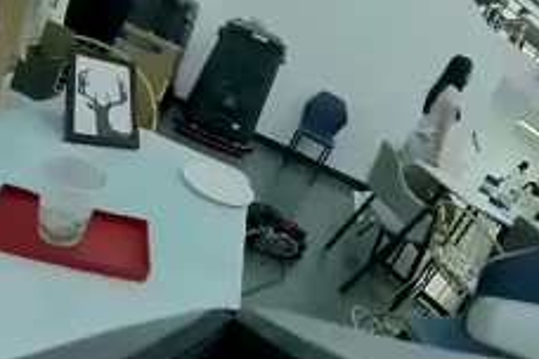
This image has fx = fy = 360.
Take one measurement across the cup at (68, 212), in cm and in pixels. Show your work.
True size: about 9.9 cm
Opposite edges: (65, 243), (76, 156)
Size in pixels = sqrt((76 - 65)^2 + (243 - 156)^2) = 88 px
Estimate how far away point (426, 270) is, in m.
1.744
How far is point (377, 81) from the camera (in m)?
3.319
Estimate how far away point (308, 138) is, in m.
3.327
